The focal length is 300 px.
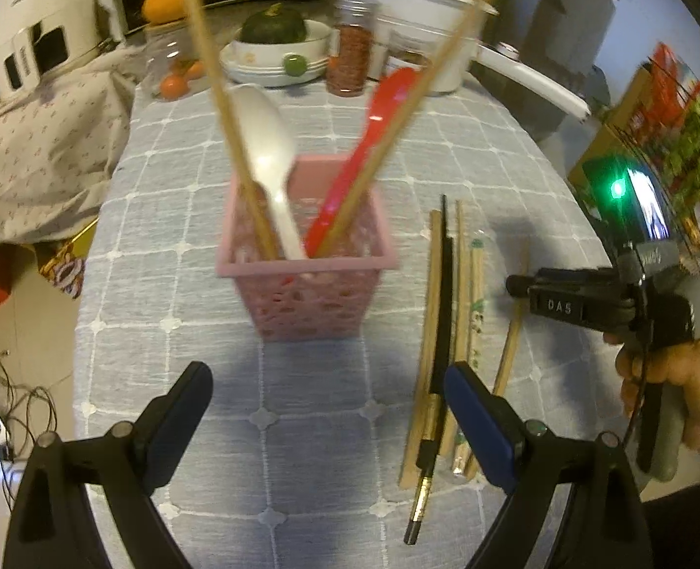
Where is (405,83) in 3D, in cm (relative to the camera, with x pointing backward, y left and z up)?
(-13.3, -3.1, 10.6)

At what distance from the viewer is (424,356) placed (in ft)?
0.684

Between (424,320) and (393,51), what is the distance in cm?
30.3

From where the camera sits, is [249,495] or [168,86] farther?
[168,86]

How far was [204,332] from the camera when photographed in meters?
0.198

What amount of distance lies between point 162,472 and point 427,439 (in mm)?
163

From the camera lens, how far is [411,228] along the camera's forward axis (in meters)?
0.265

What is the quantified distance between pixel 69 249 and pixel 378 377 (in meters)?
0.613

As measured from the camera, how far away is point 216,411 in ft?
0.571

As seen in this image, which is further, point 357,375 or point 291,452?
point 357,375

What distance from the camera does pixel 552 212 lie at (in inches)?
12.16

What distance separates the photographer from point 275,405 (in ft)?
0.599

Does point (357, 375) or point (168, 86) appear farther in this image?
point (168, 86)

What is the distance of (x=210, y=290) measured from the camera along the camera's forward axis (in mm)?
213

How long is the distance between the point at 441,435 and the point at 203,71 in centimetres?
55.1

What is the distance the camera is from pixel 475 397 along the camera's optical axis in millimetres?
89

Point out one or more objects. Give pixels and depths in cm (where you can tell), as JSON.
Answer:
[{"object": "pink perforated basket", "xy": [311, 288], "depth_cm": 14.0}, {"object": "grey checked tablecloth", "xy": [331, 440], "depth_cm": 17.6}, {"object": "green squash", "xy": [273, 24]}, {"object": "white spoon", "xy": [267, 141], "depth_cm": 13.5}, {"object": "red spoon", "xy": [370, 136]}]

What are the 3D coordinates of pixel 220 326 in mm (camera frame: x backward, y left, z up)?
(-202, 93, -30)
